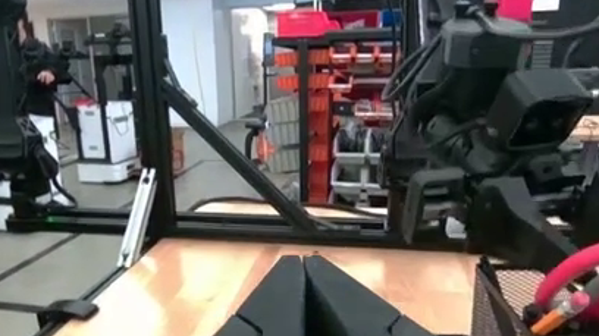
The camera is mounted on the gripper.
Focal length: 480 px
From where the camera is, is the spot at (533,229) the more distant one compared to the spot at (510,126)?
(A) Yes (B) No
(B) No

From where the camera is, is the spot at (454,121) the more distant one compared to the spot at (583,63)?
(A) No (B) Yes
(A) No

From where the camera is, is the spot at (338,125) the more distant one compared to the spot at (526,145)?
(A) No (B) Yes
(B) Yes

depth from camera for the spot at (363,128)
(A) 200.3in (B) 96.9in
(B) 96.9in

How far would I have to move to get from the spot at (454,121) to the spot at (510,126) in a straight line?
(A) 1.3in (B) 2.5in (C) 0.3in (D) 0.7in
(B) 2.5in

